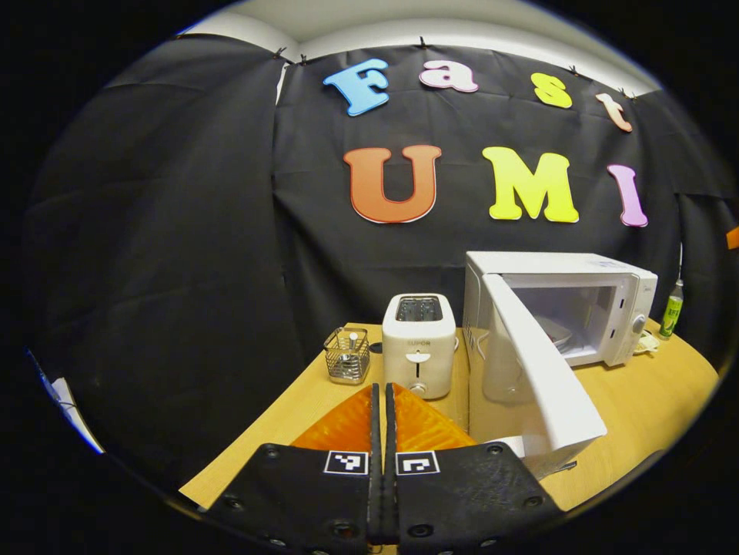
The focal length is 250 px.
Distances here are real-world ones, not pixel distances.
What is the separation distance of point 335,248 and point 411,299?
1.210 ft

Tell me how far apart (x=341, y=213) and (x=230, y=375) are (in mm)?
708

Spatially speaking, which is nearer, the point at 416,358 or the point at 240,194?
the point at 416,358

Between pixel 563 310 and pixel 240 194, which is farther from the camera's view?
pixel 240 194

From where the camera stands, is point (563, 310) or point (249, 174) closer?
point (563, 310)

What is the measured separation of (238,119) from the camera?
0.582 m

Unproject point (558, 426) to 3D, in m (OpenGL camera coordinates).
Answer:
(0.075, -0.069, -0.059)

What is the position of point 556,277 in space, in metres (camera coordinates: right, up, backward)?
(0.300, 0.003, -0.313)

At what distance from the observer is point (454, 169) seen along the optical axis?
67.2cm

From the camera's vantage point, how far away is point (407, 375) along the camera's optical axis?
36.8 cm

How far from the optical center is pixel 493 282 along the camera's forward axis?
1.007ft

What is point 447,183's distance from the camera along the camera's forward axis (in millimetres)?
683

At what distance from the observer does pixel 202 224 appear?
58.2 centimetres

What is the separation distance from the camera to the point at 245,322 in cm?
71.2

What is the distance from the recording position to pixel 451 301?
0.737m

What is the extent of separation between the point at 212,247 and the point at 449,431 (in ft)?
2.458

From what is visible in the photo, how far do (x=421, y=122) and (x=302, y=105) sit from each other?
0.459 metres

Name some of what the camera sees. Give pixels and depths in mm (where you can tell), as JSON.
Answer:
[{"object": "microwave door", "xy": [542, 369], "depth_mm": 106}, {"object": "wire basket", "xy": [346, 356]}, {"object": "toaster", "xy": [418, 345], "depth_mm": 352}]
